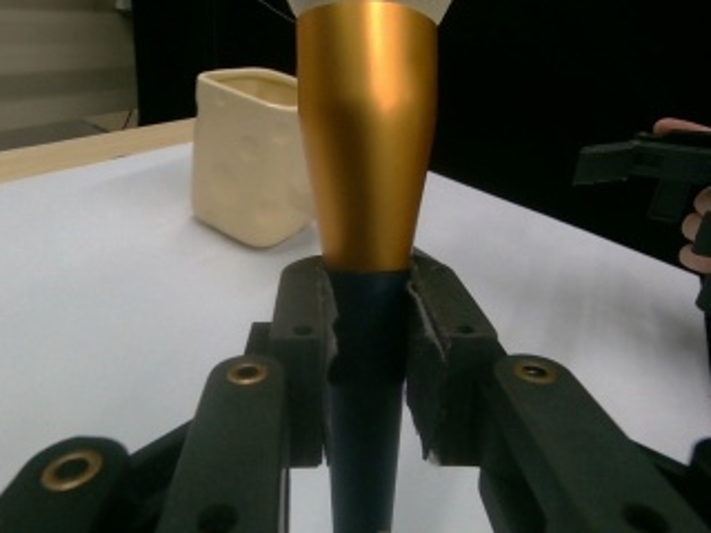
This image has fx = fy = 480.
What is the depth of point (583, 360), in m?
0.32
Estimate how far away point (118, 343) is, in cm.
25.3
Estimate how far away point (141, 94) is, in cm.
129.6
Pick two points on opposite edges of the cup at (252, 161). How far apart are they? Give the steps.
Actual size ≈ 13.3 cm
Opposite edges: (252, 69), (252, 245)
Apparent size = 245 - 69 = 176 px
